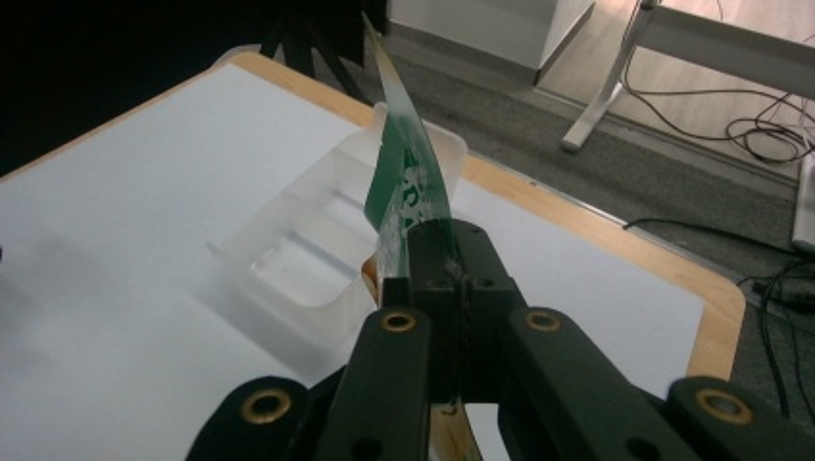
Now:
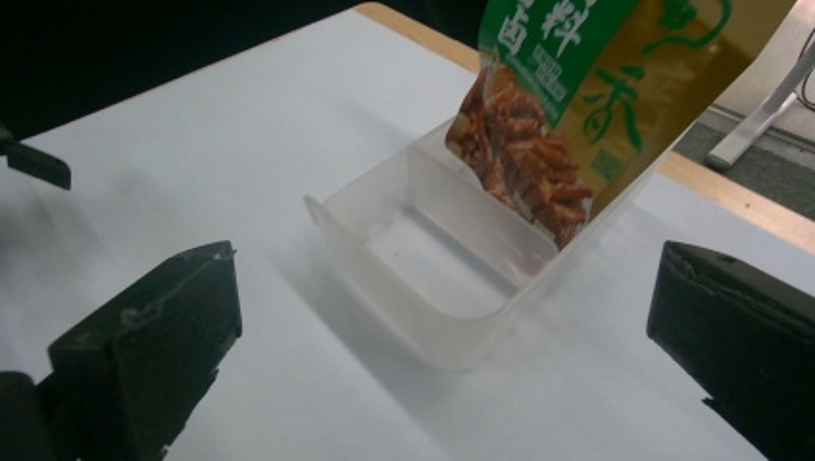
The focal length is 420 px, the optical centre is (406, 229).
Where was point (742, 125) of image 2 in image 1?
[585, 113]
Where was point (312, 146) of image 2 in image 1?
[209, 194]
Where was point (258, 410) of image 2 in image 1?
[195, 398]
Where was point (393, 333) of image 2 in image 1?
[288, 327]
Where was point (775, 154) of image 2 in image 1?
[611, 135]
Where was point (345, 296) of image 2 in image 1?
[250, 307]
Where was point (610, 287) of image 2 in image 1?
hidden
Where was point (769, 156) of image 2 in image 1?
[607, 137]
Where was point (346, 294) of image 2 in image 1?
[251, 306]
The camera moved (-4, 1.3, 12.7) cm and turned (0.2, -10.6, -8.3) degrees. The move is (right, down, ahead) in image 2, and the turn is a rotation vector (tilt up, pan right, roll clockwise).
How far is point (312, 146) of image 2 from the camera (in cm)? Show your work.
Same point in image 1: (209, 194)
Lens distortion: small
Corrected for the turn = (209, 194) rotated by (-0.2, 10.6, 8.3) degrees = (303, 177)
Disparity in y = 177 - 146 = 31 px
Pixels from centre = 177 - 229 = -52 px
Depth = (focal length · move down - pixels from centre · move ahead) / disparity = (420 · 1.3 - (-52) · 12.7) / 31 = (546 - (-660.4)) / 31 = 1206.4 / 31 = 38.9 cm
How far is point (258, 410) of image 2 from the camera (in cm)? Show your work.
Same point in image 1: (195, 398)
Lens distortion: small
Corrected for the turn = (195, 398) rotated by (-0.2, 10.6, 8.3) degrees = (265, 363)
Disparity in y = 363 - 410 = -47 px
Pixels from centre = 363 - 229 = 134 px
Depth = (focal length · move down - pixels from centre · move ahead) / disparity = (420 · 1.3 - 134 · 12.7) / (-47) = (546 - 1701.8) / (-47) = -1155.8 / (-47) = 24.6 cm
